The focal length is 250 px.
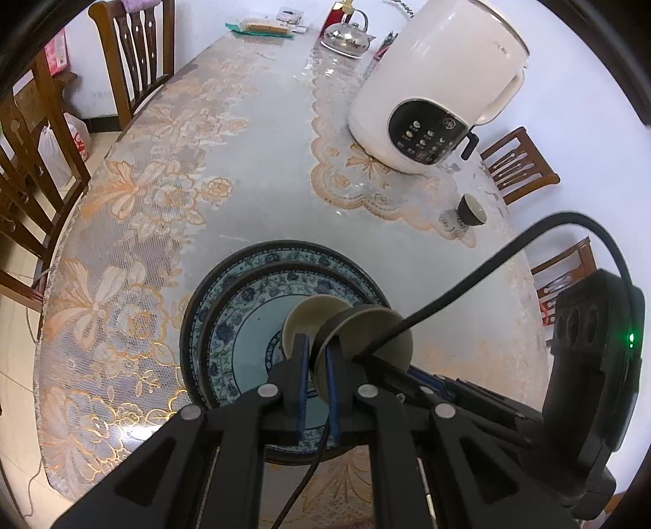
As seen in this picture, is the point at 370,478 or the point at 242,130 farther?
the point at 242,130

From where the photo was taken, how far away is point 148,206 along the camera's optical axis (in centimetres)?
18.9

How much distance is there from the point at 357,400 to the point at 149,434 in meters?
0.165

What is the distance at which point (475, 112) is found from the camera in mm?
216

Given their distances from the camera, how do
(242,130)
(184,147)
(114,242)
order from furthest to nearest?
1. (242,130)
2. (184,147)
3. (114,242)

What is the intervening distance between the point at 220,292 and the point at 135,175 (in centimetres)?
17.0

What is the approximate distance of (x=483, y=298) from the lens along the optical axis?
0.309 meters

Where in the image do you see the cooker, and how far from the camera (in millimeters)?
[435, 90], 200 millimeters

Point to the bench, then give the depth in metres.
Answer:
[252, 195], 0.232 metres

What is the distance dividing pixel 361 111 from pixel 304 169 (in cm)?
12.8

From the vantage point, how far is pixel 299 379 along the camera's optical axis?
0.276 feet

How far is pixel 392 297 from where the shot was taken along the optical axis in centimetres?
24.6

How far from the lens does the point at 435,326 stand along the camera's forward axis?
0.831 feet

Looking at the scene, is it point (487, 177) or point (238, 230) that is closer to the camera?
point (238, 230)

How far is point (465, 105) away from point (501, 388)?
387 mm

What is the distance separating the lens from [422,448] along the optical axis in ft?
0.203

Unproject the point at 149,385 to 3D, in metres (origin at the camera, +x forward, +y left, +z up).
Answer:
(0.141, 0.122, -0.079)

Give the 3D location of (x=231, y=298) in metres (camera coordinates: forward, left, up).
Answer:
(0.169, 0.059, -0.015)

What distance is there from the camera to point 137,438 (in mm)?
120
